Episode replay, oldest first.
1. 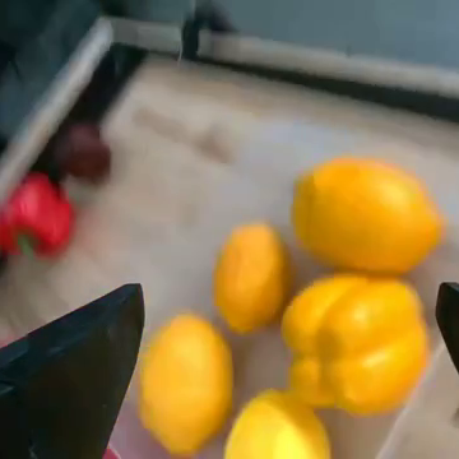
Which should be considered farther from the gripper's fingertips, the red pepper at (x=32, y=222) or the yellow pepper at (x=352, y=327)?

the red pepper

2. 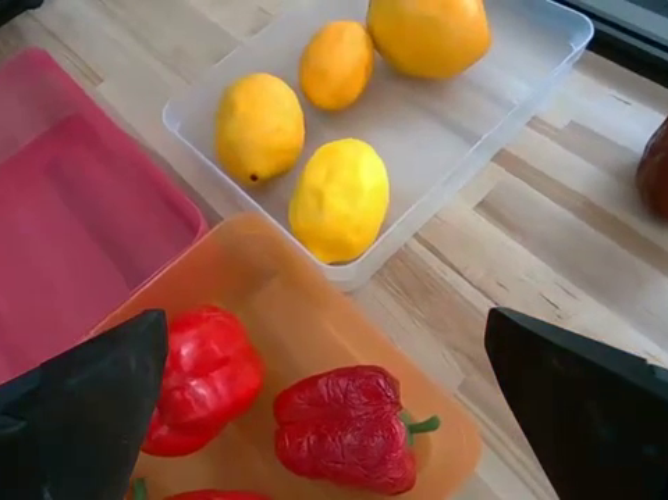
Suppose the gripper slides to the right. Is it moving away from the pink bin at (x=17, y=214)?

yes

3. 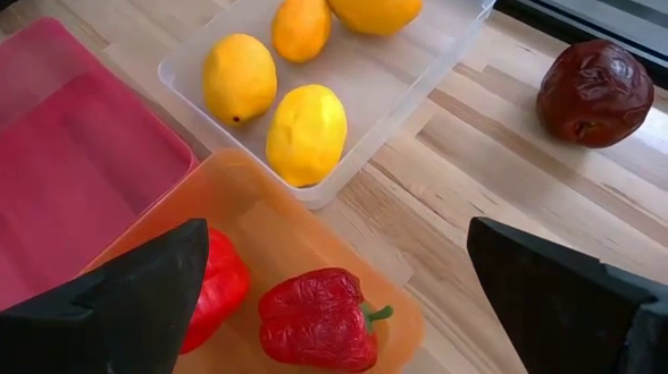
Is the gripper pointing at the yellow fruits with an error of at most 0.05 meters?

yes

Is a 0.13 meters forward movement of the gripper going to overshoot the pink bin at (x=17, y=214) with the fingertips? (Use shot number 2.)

no

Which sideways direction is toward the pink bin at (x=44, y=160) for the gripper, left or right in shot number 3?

left

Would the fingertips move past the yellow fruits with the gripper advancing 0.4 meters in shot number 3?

yes

